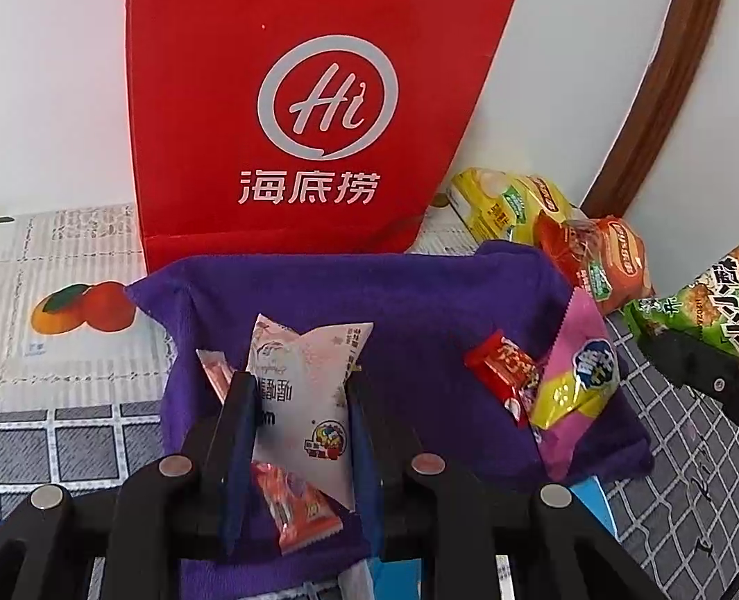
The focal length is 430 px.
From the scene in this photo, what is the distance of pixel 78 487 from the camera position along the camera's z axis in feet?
0.593

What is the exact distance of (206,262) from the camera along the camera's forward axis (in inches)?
10.74

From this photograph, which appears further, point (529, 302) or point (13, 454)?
point (529, 302)

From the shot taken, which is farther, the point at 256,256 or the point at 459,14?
the point at 256,256

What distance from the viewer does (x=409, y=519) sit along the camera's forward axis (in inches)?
2.73

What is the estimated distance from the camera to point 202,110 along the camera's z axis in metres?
0.201

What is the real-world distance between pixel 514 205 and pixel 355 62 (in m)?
0.266

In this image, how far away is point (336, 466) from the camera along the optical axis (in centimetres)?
10.5

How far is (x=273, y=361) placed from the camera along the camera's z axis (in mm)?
120

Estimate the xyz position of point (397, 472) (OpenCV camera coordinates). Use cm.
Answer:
(0.6, 3.3, 7.7)

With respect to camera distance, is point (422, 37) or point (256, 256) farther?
point (256, 256)

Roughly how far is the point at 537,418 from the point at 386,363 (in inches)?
4.57

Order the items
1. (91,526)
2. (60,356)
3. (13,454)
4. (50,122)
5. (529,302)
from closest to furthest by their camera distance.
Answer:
1. (91,526)
2. (13,454)
3. (60,356)
4. (50,122)
5. (529,302)

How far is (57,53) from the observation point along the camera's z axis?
215mm

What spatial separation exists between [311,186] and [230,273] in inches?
3.20

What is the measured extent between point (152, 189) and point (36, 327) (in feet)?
0.447

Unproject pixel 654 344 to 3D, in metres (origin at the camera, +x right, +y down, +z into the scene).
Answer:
(0.128, 0.021, 0.159)

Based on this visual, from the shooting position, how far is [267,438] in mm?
110

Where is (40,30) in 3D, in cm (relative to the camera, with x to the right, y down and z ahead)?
(-23.0, -19.7, 19.3)

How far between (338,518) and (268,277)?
16.9cm

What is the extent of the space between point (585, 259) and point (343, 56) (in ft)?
1.033

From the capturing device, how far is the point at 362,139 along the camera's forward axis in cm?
25.6

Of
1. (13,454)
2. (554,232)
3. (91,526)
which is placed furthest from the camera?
(554,232)
